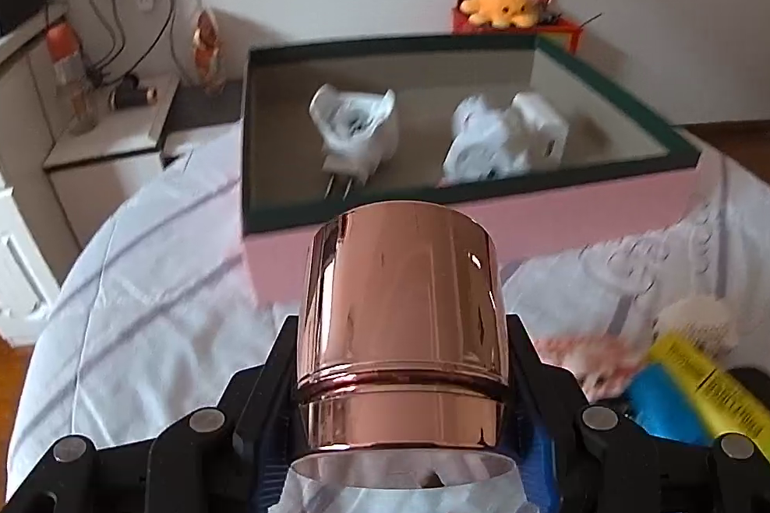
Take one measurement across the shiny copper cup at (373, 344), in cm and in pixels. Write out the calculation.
Real size ≈ 4.0 cm
Opposite edges: (298, 344), (506, 344)
Apparent size = 506 - 298 = 208 px
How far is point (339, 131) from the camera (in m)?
0.299
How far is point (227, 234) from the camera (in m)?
0.278
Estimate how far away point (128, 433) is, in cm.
16.7
